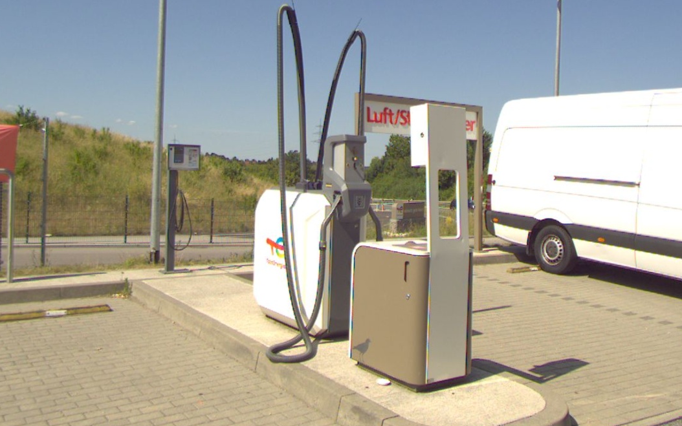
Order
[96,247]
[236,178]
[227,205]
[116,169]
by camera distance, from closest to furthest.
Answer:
[96,247]
[116,169]
[227,205]
[236,178]

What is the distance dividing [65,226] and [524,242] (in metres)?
18.6

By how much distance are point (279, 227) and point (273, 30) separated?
146 centimetres

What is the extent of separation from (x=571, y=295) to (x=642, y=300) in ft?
2.63

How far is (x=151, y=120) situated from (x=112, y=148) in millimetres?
36469

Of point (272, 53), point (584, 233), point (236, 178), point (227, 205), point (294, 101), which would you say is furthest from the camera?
point (236, 178)

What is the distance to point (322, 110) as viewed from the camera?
17.3 ft

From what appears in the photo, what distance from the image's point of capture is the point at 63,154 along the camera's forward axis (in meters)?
35.0

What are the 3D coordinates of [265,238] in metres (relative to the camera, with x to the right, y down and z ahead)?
(-0.63, 0.20, 5.25)

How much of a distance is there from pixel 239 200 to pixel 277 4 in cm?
3280

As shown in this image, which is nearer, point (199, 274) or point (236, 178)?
point (199, 274)

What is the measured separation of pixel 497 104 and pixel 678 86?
10.3 feet

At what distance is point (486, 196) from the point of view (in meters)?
10.7

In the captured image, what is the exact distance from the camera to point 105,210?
29.0m

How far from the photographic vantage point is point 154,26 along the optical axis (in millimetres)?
7959

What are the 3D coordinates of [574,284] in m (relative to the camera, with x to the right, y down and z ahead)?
(3.07, 0.90, 8.59)

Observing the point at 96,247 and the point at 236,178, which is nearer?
the point at 96,247

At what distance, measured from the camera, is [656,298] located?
26.1ft

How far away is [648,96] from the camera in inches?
326

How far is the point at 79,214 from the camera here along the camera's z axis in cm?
2779

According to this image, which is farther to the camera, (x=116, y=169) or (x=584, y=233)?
(x=116, y=169)

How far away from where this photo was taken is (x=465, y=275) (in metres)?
8.85

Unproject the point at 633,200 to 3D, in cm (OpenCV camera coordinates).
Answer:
(378, -17, 836)
